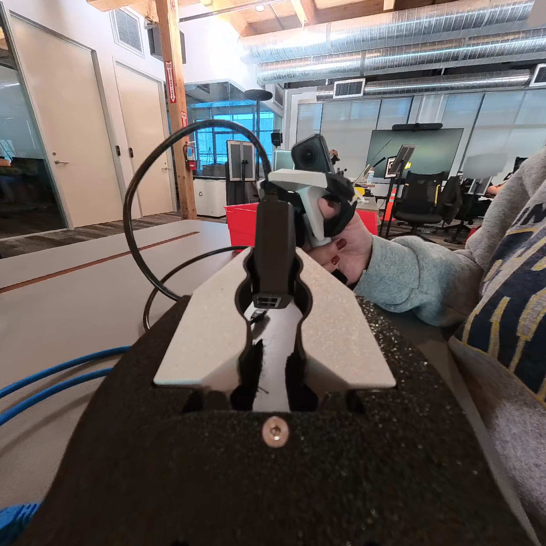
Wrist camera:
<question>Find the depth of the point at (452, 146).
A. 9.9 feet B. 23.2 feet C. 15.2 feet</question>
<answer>C</answer>
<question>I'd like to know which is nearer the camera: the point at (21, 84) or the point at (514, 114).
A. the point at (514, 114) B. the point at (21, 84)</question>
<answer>B</answer>
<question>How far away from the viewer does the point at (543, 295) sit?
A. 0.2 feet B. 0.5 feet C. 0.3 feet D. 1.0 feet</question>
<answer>B</answer>
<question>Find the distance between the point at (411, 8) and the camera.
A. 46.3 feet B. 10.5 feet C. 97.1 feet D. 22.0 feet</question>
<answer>B</answer>
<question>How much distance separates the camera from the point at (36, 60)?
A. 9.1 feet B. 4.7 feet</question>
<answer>A</answer>
